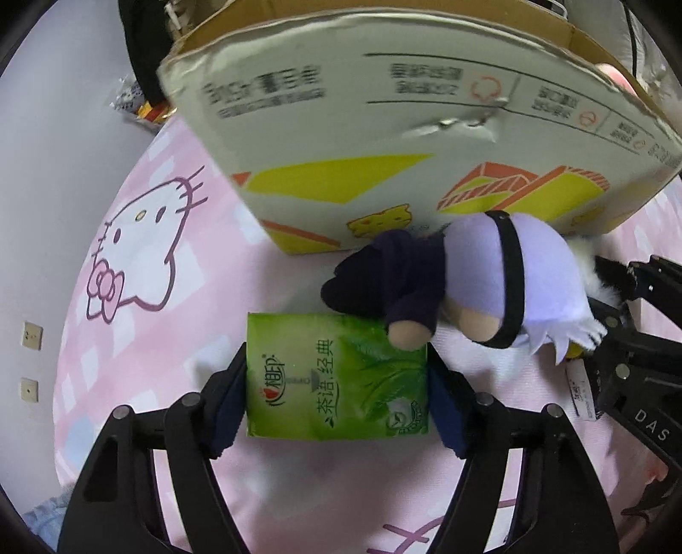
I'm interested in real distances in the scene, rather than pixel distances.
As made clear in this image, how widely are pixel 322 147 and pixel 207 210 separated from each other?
0.126 metres

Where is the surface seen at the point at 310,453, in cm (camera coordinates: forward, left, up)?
(10.5, 1.3, -8.4)

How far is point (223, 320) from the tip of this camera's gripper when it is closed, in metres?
0.062

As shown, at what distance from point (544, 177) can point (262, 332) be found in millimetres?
124

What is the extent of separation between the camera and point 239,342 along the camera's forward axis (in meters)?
0.126

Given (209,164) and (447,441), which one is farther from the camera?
(209,164)

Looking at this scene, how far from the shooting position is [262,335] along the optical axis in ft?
0.316

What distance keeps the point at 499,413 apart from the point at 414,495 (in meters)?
0.071

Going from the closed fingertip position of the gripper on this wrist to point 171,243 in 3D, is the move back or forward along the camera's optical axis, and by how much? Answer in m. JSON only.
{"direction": "forward", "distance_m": 0.025}

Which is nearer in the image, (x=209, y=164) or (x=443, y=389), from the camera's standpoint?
(x=443, y=389)

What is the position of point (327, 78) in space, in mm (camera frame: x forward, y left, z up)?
(42, 2, 40)

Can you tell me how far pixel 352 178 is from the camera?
3.01 inches

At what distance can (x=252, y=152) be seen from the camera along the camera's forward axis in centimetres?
6.2

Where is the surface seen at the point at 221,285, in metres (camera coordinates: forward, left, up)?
(0.137, 0.065, -0.004)

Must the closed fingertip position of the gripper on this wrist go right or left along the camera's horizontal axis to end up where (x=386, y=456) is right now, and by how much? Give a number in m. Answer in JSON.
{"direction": "right", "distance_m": 0.023}

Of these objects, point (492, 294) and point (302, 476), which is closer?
point (492, 294)

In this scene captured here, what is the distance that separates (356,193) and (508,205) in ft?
0.214

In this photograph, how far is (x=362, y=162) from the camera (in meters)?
0.069

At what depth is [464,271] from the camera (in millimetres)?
73

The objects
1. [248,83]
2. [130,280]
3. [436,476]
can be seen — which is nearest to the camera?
[248,83]

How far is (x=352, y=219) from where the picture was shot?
3.97 inches

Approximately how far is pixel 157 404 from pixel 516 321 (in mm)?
183

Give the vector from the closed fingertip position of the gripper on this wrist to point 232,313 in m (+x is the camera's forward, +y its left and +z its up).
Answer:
(0.001, 0.056, 0.016)

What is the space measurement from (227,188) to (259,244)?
55 mm

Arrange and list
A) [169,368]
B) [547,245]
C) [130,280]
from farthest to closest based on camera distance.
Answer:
[130,280], [169,368], [547,245]

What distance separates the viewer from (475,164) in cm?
6.9

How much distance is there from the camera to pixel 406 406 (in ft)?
0.290
